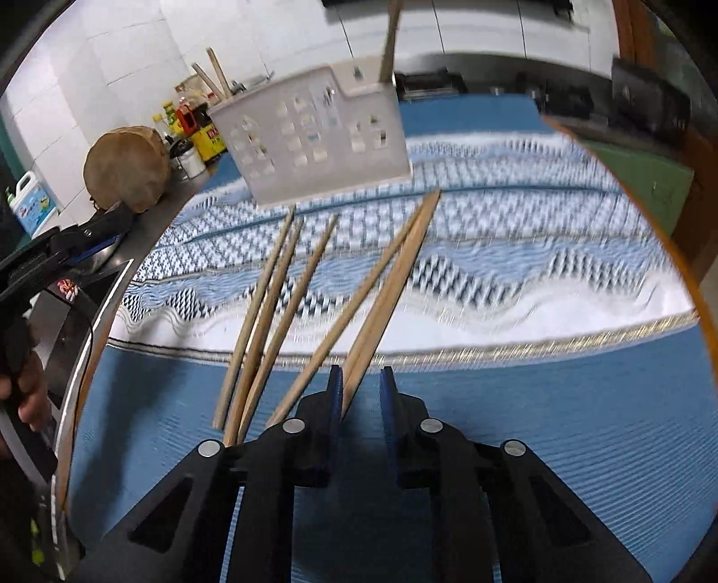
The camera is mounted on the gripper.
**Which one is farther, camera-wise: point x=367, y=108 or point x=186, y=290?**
Point x=186, y=290

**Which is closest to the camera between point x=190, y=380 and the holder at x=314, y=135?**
Point x=190, y=380

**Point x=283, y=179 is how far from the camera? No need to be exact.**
27 cm

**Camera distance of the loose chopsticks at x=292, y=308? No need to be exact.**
20 cm

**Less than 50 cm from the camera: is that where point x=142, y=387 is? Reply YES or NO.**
YES

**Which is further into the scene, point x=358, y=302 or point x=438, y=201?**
Point x=438, y=201

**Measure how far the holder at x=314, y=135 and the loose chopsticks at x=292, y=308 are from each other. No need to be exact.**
17 cm

